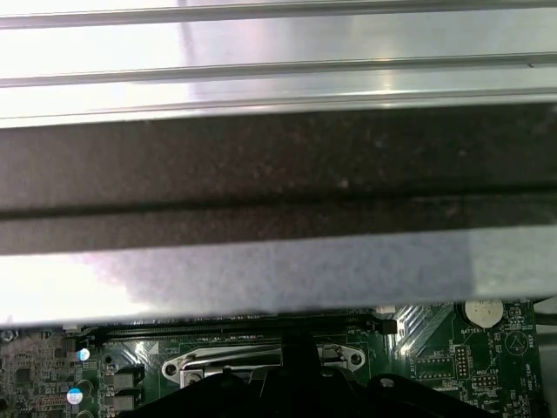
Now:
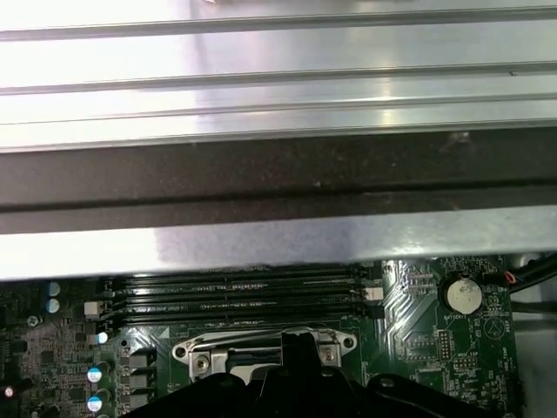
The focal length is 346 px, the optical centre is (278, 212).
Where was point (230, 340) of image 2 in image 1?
[225, 357]
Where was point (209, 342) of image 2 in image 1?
[202, 359]
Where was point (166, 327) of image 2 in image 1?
[155, 342]
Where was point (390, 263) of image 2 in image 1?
hidden
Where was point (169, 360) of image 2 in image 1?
[158, 379]
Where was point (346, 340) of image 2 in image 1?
[354, 357]
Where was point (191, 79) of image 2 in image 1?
[187, 71]
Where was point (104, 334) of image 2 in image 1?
[86, 351]
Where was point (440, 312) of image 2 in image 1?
[457, 325]
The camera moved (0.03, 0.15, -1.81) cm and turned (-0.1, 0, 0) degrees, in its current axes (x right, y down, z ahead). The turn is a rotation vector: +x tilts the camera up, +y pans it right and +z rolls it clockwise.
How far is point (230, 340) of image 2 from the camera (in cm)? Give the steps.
Same point in image 1: (225, 357)
Lens distortion: small
Corrected for the turn = (225, 357) rotated by (0.1, 0, 0) degrees = (225, 356)
Disparity in y = 356 − 340 = 16 px
Pixels from centre = 356 − 212 = 144 px
Depth = (focal length × move down − pixels from centre × move ahead) / disparity = (346 × 0.15 − 144 × (-1.81)) / 16 = (51.9 − (-260.64)) / 16 = 312.54 / 16 = 19.5 cm
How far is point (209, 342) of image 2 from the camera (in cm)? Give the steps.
Same point in image 1: (202, 359)
Lens distortion: small
Corrected for the turn = (202, 359) rotated by (0.1, 0, 0) degrees = (202, 358)
Disparity in y = 358 − 342 = 16 px
Pixels from centre = 358 − 212 = 146 px
Depth = (focal length × move down − pixels from centre × move ahead) / disparity = (346 × 0.15 − 146 × (-1.81)) / 16 = (51.9 − (-264.26)) / 16 = 316.16 / 16 = 19.8 cm
